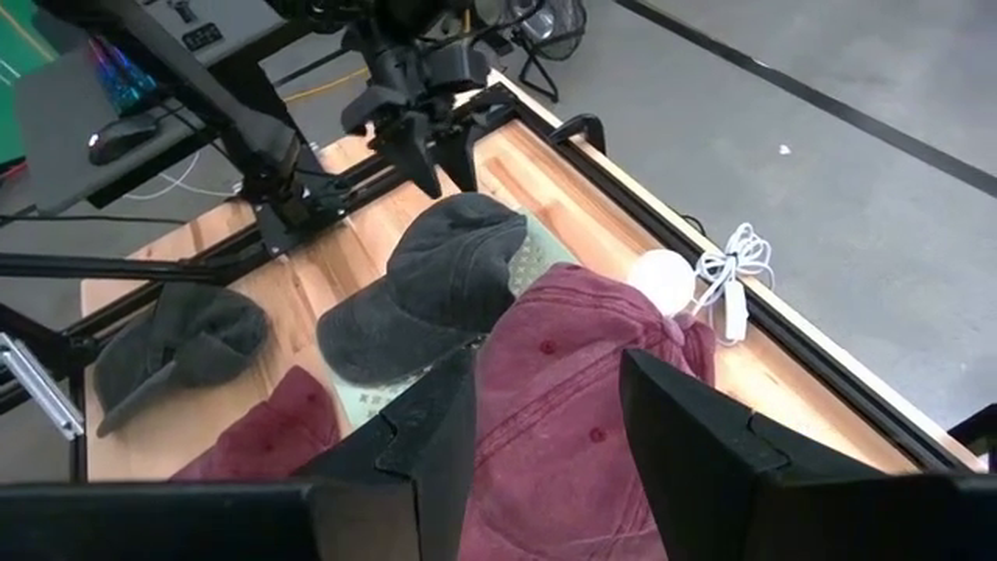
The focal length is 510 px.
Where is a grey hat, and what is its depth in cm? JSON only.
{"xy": [427, 309], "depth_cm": 41.4}
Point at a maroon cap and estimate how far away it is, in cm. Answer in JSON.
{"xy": [558, 501], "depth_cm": 25.0}
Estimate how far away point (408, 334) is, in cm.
41.5
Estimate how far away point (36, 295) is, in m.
2.167
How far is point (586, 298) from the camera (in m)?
0.289
